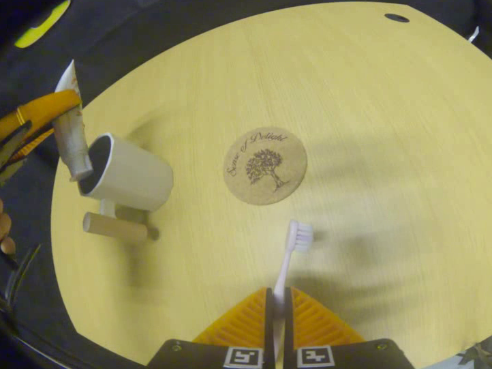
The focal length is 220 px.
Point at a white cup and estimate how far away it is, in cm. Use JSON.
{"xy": [129, 181], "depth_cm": 18.4}
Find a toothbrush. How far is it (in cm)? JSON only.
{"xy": [298, 239], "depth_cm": 15.0}
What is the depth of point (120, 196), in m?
0.183
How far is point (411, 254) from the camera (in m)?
0.174
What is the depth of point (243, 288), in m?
0.206
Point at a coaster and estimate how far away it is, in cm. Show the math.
Location: (266, 159)
Opposite edges: (223, 166), (306, 166)
Size in pixels = 306 - 223 = 83 px
Actual size ≈ 8.7 cm
Depth = focal length × actual size / size in pixels = 220 × 8.7 / 83 = 23.1 cm
